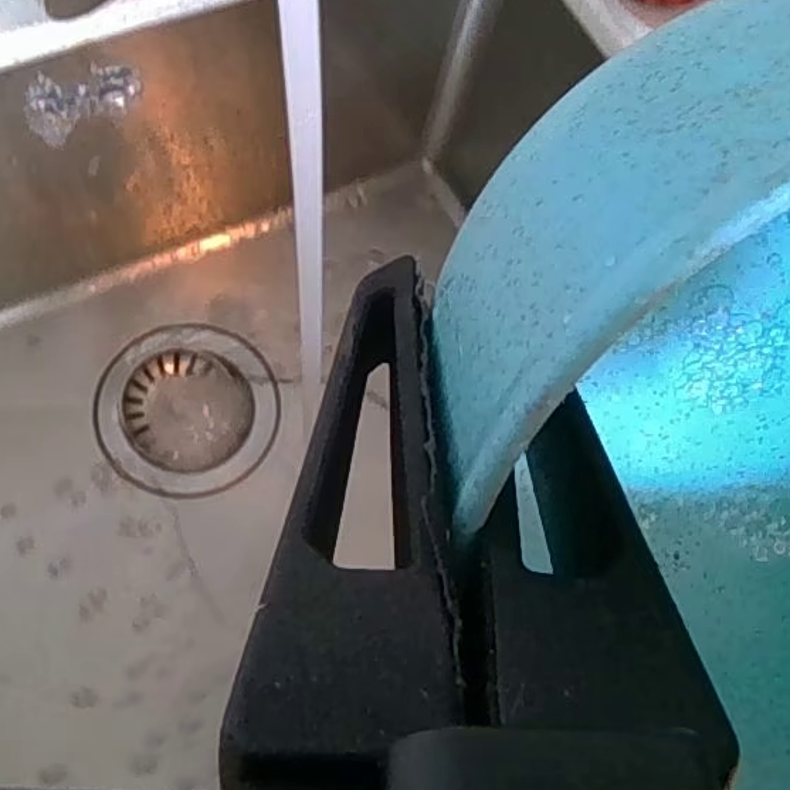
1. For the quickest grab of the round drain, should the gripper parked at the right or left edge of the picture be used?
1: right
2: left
2: left
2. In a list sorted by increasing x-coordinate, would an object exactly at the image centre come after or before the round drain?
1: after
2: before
1: after
